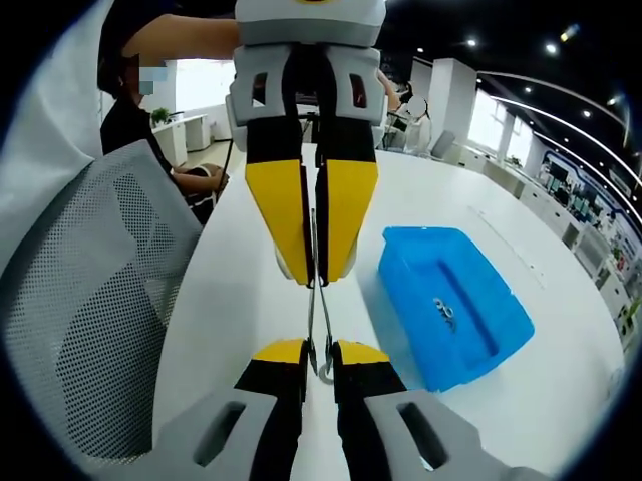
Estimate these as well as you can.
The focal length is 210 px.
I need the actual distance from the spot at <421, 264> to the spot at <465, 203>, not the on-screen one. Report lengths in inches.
~14.0 inches

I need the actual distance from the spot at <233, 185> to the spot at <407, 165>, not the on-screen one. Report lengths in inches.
~22.3 inches

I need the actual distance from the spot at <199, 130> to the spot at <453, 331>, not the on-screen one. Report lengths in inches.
~171.8 inches

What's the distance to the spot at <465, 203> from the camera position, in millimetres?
~463 millimetres

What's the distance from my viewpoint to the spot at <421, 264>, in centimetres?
~25.2 centimetres

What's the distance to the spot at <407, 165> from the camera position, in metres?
~0.657 metres

